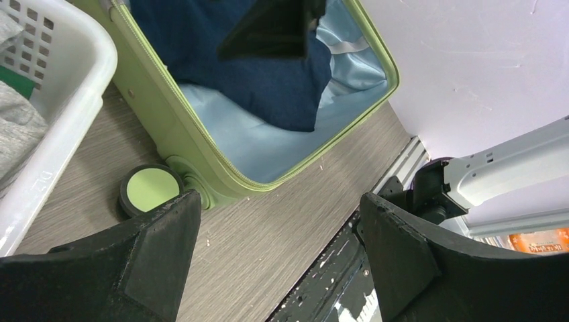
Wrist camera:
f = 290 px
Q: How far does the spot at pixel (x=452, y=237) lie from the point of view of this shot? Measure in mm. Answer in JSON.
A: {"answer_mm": 87}
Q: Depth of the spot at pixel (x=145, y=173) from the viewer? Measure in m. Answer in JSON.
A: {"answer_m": 0.266}
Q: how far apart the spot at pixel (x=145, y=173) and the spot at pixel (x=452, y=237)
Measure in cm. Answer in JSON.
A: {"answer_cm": 25.3}
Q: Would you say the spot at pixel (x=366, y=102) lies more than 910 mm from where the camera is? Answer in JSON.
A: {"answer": false}
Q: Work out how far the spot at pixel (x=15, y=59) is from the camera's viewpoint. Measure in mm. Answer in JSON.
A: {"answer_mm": 238}
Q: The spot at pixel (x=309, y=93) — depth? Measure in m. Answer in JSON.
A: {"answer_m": 0.476}
